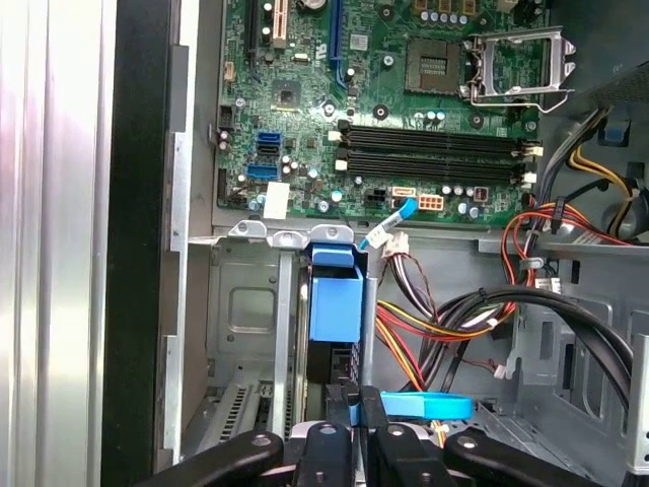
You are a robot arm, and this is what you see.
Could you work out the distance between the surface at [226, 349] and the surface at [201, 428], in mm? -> approx 82 mm
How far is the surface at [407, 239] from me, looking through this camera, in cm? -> Estimated at 31.2 cm.
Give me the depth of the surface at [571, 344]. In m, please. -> Looks like 0.322 m.
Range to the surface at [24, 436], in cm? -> Looks like 31.3 cm.
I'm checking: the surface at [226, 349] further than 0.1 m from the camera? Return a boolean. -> True
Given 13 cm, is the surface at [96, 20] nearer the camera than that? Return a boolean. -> False
